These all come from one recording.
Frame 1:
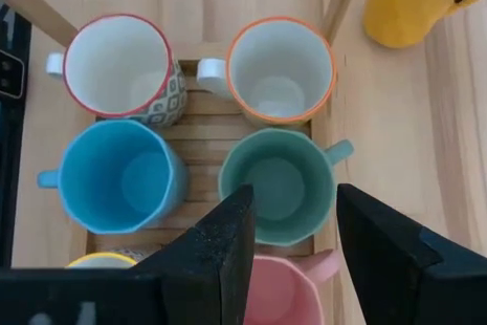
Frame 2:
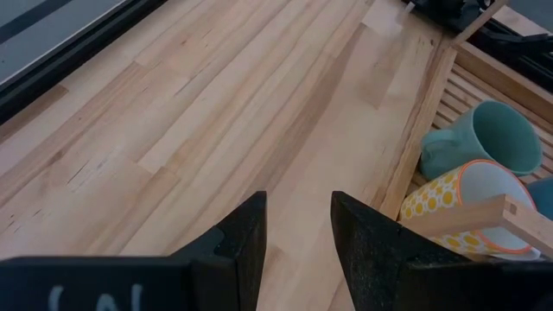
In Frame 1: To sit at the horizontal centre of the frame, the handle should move left.
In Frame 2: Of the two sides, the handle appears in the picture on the right.
